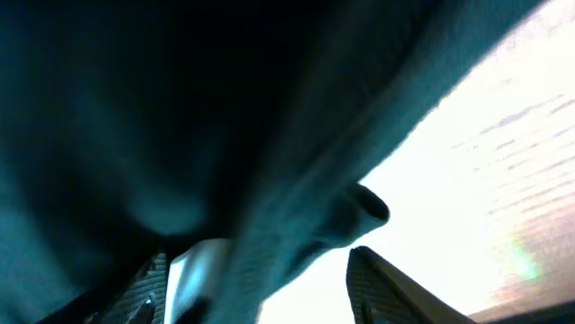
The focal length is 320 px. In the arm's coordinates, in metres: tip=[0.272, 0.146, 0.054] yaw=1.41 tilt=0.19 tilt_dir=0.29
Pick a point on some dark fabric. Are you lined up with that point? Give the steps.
Dark fabric: pixel (179, 101)
Going straight down, the gripper lands at: (246, 146)
Offset right in the image: about -0.027 m
Offset up in the image: about 0.023 m
Image right, in the arm's axes = (cos(yaw), sin(yaw)) = (cos(1.41), sin(1.41)) = (0.160, 0.987)
Image up, in the arm's axes = (-sin(yaw), cos(yaw)) = (-0.987, 0.160)
Move = offset right * image right + offset up * image up = -0.027 * (0.160, 0.987) + 0.023 * (-0.987, 0.160) = (-0.027, -0.023) m
Goal = tip + move = (0.272, 0.146) + (-0.027, -0.023) = (0.245, 0.123) m
Length of the move = sqrt((-0.027)^2 + (-0.023)^2) = 0.035 m
Lined up (within 0.02 m)? 0.035 >= 0.02, so no
